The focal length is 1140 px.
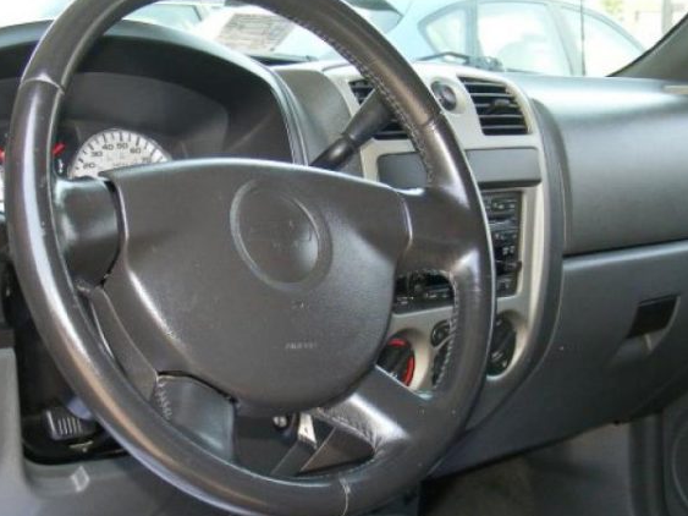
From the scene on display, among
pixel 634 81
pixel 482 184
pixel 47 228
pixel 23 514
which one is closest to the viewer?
pixel 47 228

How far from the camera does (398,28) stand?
219 cm

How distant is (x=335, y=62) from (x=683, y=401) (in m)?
1.20

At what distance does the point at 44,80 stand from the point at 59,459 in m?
0.65

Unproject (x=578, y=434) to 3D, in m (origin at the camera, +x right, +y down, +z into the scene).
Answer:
(0.51, 0.38, 2.53)

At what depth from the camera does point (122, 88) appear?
61.5 inches

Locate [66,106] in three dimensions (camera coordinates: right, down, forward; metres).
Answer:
(-0.38, -0.20, 1.53)

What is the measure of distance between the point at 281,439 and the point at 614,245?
80cm

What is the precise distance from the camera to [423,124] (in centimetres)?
140

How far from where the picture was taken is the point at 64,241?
1092 millimetres

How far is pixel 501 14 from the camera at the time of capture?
243 centimetres

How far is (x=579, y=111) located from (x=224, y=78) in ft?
2.45

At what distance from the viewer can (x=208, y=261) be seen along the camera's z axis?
1.17m

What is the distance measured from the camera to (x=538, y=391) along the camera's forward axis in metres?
2.10

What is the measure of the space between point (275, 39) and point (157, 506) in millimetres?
802

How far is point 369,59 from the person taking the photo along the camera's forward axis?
4.53ft

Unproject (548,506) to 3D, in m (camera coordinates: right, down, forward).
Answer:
(0.46, 0.57, 2.66)

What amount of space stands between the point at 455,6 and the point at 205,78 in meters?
0.90

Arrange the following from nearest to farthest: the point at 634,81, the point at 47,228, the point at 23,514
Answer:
the point at 47,228, the point at 23,514, the point at 634,81

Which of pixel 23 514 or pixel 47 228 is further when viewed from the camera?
pixel 23 514

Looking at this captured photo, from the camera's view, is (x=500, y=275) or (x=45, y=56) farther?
(x=500, y=275)

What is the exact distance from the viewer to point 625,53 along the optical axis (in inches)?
103
